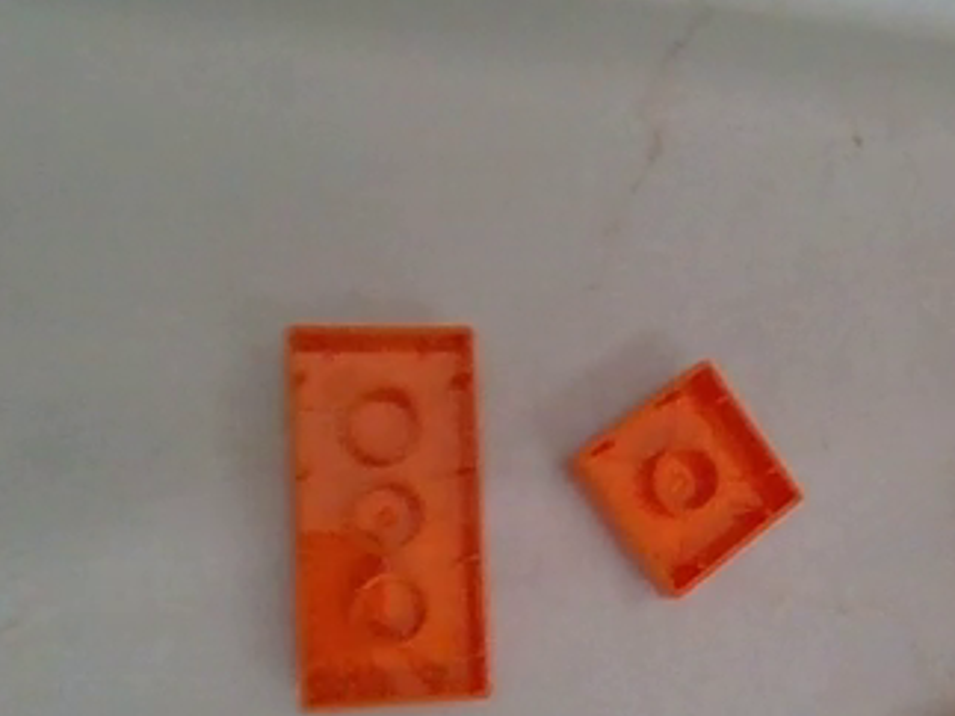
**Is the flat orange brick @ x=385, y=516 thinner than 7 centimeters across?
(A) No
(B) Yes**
(B)

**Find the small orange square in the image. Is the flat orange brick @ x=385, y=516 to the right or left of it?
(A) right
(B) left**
(B)

